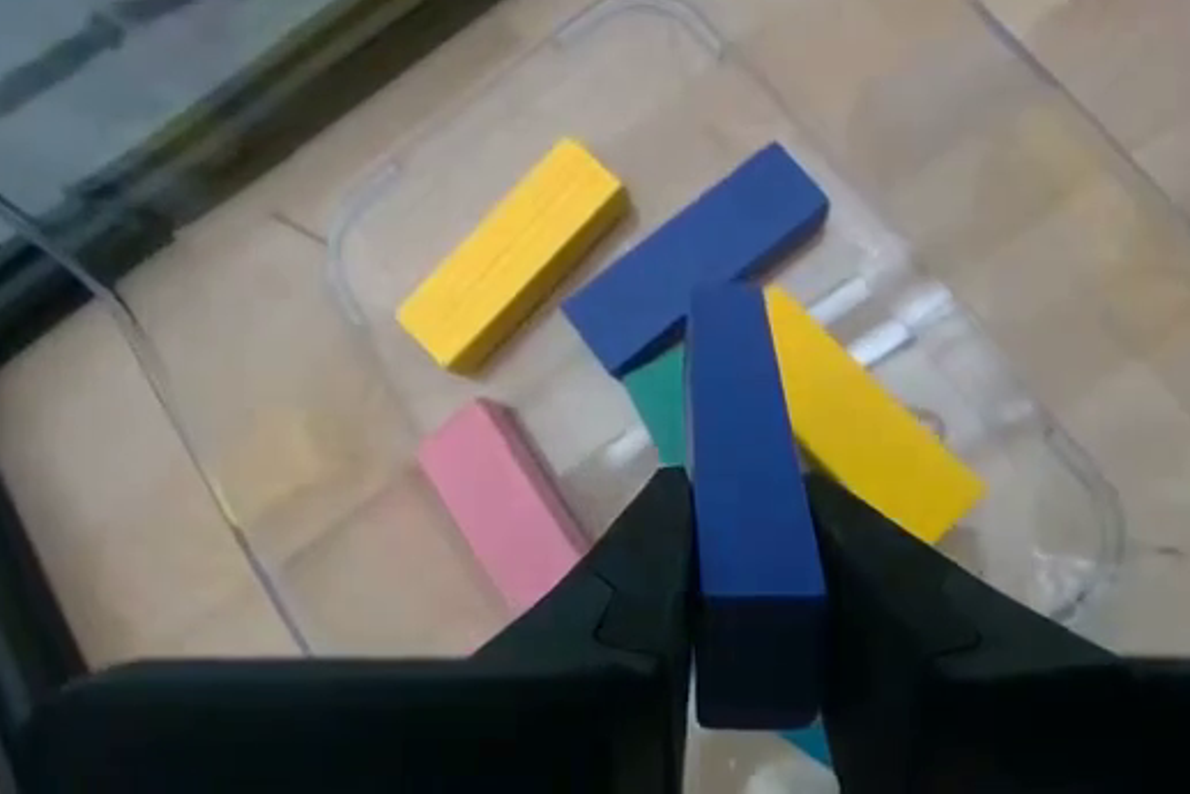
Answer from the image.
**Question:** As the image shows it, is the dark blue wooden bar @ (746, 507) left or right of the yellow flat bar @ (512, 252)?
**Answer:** right

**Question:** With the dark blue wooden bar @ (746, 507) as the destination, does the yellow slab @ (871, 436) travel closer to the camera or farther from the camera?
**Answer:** closer

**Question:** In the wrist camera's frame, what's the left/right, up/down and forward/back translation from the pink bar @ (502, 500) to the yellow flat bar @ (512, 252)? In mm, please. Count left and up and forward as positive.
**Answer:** [-1, 69, 7]

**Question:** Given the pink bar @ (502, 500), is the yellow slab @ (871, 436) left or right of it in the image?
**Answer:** right

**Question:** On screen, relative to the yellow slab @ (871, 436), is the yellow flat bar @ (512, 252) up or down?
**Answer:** up

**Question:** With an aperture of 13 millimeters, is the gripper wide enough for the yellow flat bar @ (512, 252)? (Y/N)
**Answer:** N.

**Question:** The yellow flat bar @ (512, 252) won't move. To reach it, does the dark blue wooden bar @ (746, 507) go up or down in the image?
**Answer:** up

